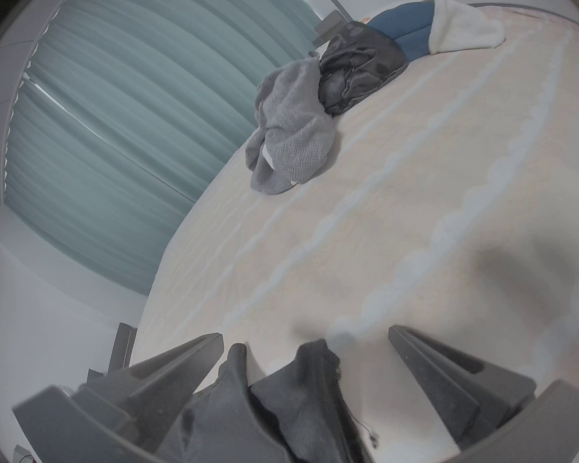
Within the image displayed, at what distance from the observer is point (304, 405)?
69mm

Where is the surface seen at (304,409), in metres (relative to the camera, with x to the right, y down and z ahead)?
(0.006, 0.089, 0.067)

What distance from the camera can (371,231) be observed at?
11.6cm

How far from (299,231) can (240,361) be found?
124mm

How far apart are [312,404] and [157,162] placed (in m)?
1.675

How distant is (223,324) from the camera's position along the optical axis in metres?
0.184

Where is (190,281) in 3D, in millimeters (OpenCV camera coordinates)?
(-209, 102, 350)

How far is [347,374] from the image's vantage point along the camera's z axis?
0.078 meters

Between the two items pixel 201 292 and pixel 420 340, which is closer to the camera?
pixel 420 340

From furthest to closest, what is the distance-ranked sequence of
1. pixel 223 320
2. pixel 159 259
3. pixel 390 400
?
pixel 159 259
pixel 223 320
pixel 390 400

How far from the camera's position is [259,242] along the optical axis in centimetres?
21.5

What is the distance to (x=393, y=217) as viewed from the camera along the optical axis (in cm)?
10.9

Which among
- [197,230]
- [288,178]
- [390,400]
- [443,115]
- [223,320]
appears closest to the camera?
[390,400]

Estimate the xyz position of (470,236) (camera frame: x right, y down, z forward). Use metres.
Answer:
(0.092, 0.001, 0.068)

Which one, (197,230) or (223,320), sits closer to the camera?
(223,320)

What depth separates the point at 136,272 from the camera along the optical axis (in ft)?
5.733

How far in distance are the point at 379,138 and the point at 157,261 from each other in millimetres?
2231

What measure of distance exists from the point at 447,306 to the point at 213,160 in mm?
1549

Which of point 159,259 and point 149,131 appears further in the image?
point 159,259

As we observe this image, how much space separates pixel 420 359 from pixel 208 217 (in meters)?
0.567

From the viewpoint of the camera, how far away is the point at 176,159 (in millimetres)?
1251

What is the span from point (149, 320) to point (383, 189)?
32.69 inches

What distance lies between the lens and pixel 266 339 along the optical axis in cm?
13.1
